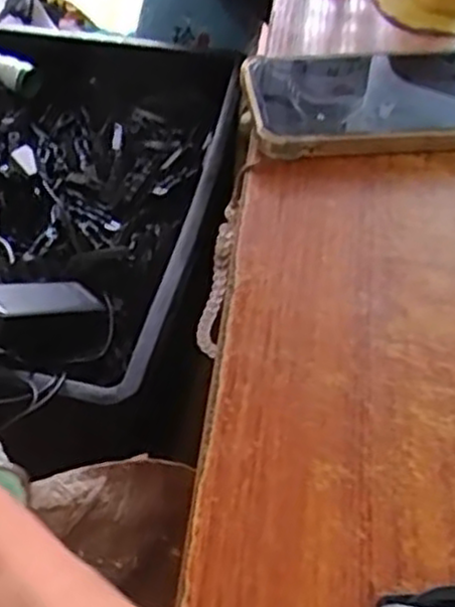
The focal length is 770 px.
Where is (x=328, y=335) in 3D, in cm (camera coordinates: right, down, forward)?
(3.9, 1.3, 30.8)

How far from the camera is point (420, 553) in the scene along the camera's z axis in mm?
249

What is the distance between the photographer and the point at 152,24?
3.727 ft

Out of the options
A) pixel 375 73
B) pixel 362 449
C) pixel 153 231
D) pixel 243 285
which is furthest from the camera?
pixel 153 231

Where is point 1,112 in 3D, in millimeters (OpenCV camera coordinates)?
(-299, -254, 987)

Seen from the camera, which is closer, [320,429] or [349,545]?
[349,545]

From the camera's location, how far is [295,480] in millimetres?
263

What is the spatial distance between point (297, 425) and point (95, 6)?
4.202 ft

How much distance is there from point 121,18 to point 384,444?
1.253 m

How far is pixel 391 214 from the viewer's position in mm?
364

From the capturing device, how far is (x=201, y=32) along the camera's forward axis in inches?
43.82

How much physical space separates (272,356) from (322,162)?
127 mm

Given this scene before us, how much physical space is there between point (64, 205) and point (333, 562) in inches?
26.66

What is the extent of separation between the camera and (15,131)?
3.131ft

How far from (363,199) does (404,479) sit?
0.151 m

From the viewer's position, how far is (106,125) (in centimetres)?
97.9

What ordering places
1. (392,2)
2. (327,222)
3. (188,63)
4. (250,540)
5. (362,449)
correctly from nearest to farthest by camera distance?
(250,540) → (362,449) → (327,222) → (392,2) → (188,63)

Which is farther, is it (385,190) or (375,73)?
(375,73)

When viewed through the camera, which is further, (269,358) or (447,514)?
(269,358)

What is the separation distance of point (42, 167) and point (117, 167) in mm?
90

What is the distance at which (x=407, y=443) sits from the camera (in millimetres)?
275

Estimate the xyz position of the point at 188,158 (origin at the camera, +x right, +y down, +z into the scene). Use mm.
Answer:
(-48, -177, 931)

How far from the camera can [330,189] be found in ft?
1.226
